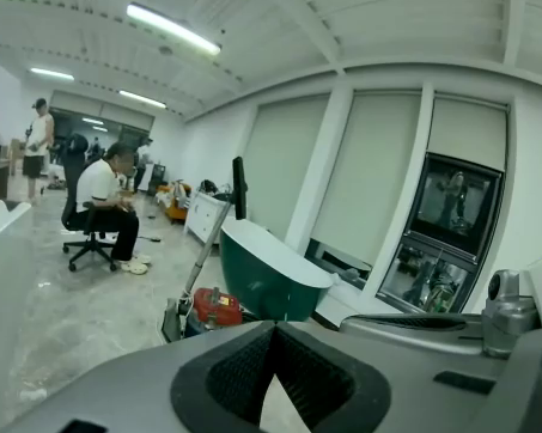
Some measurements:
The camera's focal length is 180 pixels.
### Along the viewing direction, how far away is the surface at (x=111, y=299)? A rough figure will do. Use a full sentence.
The range from the camera to the surface at (x=111, y=299) is 100 cm.

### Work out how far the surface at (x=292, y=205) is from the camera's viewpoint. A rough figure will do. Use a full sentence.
In camera coordinates, the surface at (x=292, y=205) has a depth of 227 cm.

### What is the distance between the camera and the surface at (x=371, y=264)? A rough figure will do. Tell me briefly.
The surface at (x=371, y=264) sits 151 cm from the camera.

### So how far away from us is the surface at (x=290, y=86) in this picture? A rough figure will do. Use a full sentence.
The surface at (x=290, y=86) has a depth from the camera of 240 cm.

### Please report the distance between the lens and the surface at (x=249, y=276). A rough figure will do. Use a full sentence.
Judging by eye, the surface at (x=249, y=276) is 146 cm from the camera.

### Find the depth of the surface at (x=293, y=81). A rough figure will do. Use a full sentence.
Relative to the camera, the surface at (x=293, y=81) sits at a depth of 236 cm.

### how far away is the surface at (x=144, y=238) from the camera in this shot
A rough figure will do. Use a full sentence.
Relative to the camera, the surface at (x=144, y=238) sits at a depth of 218 cm.

